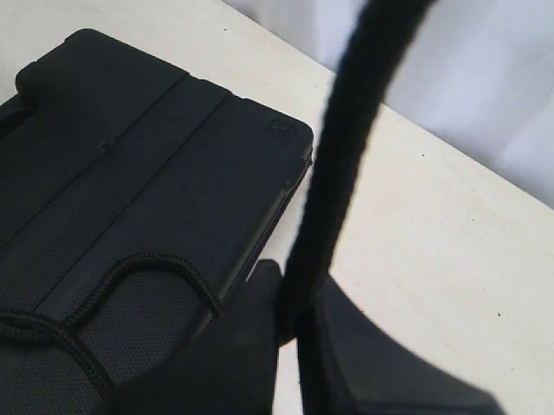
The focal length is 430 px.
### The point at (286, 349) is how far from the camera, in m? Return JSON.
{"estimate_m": 0.281}

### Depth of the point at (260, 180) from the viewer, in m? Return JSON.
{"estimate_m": 0.280}

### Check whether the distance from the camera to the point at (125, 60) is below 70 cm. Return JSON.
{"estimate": true}

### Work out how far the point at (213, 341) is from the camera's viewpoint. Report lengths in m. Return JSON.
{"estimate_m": 0.074}

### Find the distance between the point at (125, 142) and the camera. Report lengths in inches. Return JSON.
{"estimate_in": 11.0}

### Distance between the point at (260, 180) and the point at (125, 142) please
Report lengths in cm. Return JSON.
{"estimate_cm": 9.2}

